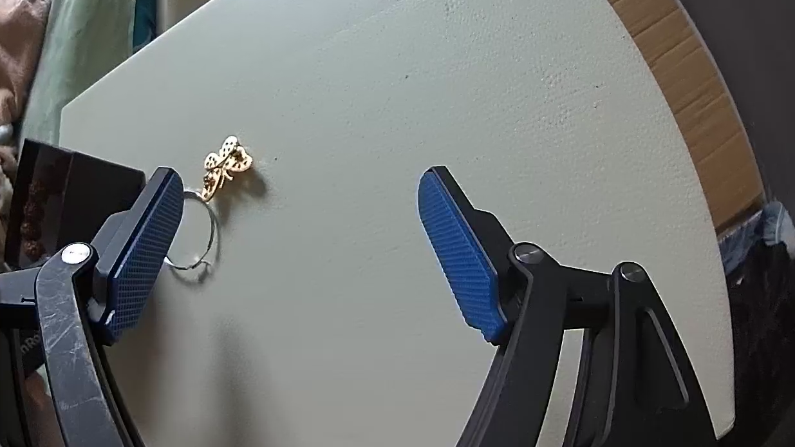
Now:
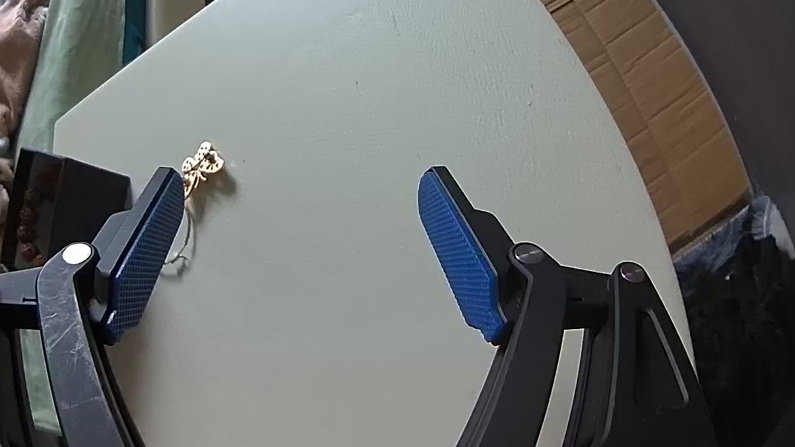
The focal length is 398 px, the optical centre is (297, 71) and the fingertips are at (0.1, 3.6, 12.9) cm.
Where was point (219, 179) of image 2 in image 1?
[247, 179]
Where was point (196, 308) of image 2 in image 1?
[215, 313]
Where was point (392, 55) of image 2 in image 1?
[439, 44]
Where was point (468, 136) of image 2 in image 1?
[527, 134]
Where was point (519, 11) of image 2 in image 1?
[578, 0]
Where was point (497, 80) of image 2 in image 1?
[557, 73]
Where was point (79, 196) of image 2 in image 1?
[87, 192]
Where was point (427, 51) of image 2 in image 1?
[479, 40]
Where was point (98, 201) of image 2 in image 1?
[109, 198]
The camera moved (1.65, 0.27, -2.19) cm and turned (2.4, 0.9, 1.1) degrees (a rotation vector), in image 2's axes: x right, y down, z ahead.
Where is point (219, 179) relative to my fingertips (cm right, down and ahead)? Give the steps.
Match in image 1: (247, 179)
Lens distortion: too large to triangulate
Depth ≈ 23.4 cm
Right of the camera ≈ -4.7 cm
Down from the camera ≈ 6.6 cm
Offset = (right, down, depth) - fingertips = (-4.7, 6.6, 23.4) - (0.1, 3.6, 12.9) = (-4.8, 3.0, 10.5) cm
Would the fingertips close on that exact spot? no
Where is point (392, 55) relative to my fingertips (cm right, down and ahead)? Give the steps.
Match in image 1: (439, 44)
Lens distortion: too large to triangulate
Depth ≈ 20.2 cm
Right of the camera = (x - centre x) × depth / focal length = (392 - 297) × 20.2 / 398 = 4.8 cm
Down from the camera = (y - centre y) × depth / focal length = (55 - 71) × 20.2 / 398 = -0.8 cm
Offset = (right, down, depth) - fingertips = (4.8, -0.8, 20.2) - (0.1, 3.6, 12.9) = (4.7, -4.4, 7.3) cm
Would the fingertips close on that exact spot? no
